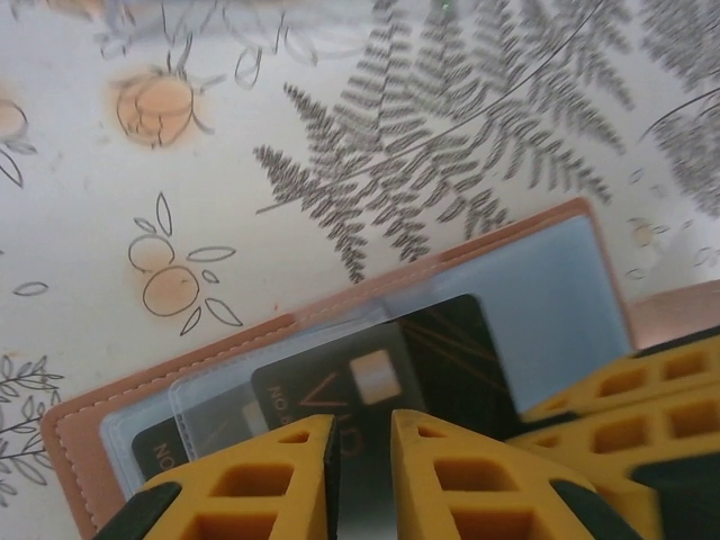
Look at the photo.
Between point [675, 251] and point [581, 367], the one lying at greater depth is point [675, 251].
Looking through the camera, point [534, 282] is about 13.0 cm away.
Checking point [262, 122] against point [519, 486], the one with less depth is point [519, 486].
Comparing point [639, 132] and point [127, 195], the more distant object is point [639, 132].
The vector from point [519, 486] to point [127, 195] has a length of 9.9 cm.
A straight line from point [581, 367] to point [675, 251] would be 6.8 cm long.
